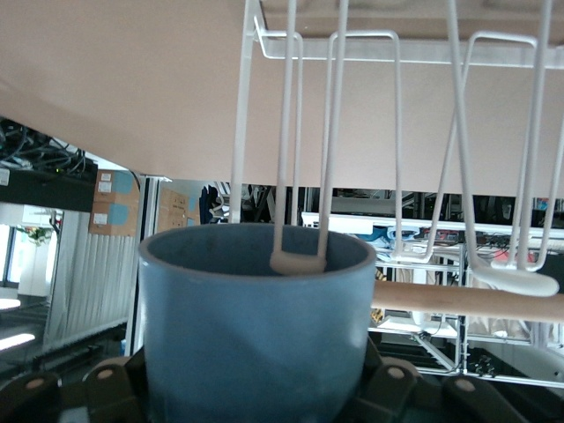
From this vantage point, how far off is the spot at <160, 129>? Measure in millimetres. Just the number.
494
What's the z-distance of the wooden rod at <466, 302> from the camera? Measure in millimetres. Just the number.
159
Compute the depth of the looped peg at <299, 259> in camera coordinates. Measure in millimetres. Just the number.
129
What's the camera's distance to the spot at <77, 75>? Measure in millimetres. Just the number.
338
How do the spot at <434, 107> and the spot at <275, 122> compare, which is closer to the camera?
spot at <434, 107>
